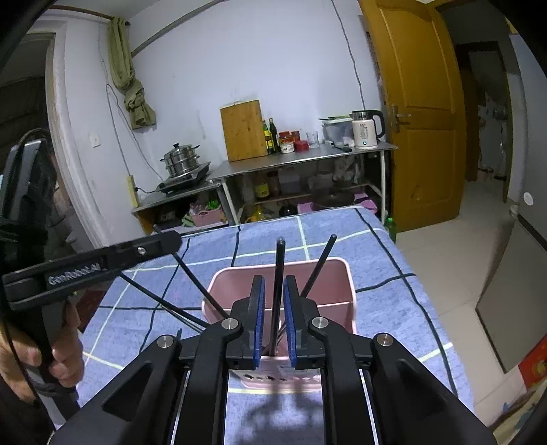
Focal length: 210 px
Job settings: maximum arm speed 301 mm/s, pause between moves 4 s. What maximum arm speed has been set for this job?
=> The maximum arm speed is set to 301 mm/s.
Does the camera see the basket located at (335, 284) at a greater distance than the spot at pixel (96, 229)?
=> No
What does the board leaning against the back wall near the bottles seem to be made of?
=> Wood
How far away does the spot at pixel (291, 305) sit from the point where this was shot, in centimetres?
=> Roughly 9.3 centimetres
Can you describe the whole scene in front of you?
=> You are looking at a kitchen area with a table in the foreground, covered by a checked cloth, where a pink basket holds several dark sticks or handles. Behind it, counters along the white wall hold a steel pot, a kettle, bottles and other kitchen items. A door stands open on the right, and a hand and black equipment are visible on the left.
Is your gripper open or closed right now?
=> The gripper at the bottom of the view looks open, with a gap between its two dark fingers.
